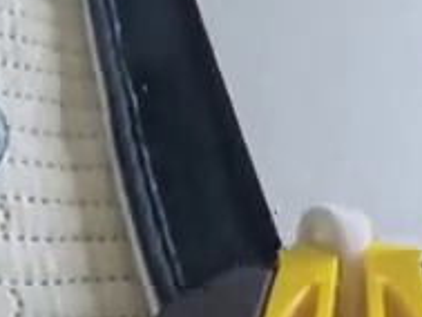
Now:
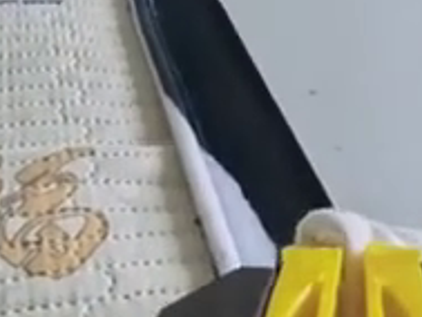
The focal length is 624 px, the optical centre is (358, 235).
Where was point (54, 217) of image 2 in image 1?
out of view
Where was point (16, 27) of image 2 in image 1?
out of view
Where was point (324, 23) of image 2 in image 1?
out of view
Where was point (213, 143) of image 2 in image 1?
out of view
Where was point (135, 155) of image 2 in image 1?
out of view
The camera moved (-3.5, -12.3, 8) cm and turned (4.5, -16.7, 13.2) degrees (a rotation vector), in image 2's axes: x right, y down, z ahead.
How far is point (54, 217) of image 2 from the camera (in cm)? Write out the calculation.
In image 1: out of view, so can't triangulate
Depth ≈ 23.0 cm
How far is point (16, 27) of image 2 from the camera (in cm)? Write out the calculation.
In image 1: out of view, so can't triangulate
Depth ≈ 31.4 cm
